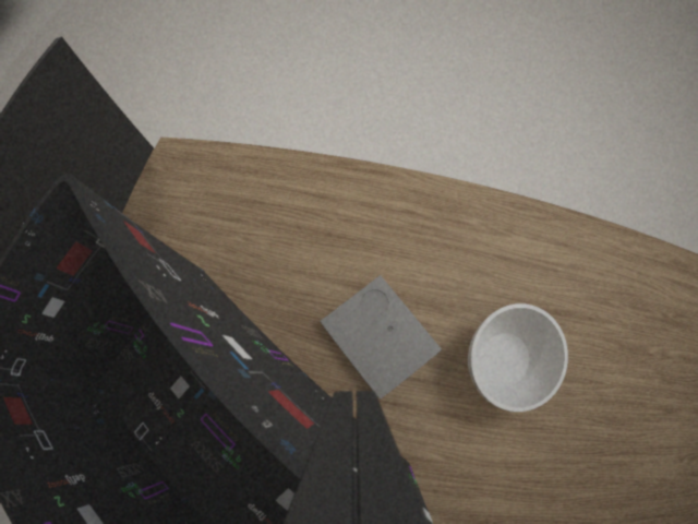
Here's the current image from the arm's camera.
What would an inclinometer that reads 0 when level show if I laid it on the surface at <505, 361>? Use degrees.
0
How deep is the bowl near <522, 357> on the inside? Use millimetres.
51
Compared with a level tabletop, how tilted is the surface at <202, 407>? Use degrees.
0
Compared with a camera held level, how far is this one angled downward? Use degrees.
71
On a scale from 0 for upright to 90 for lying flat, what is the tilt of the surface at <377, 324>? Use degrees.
90
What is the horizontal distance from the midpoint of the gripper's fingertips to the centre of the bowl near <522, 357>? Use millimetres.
163
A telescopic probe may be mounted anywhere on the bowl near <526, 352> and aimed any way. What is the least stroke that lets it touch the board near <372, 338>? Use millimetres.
31
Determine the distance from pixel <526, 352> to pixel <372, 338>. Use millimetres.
189
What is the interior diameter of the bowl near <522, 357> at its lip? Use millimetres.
107
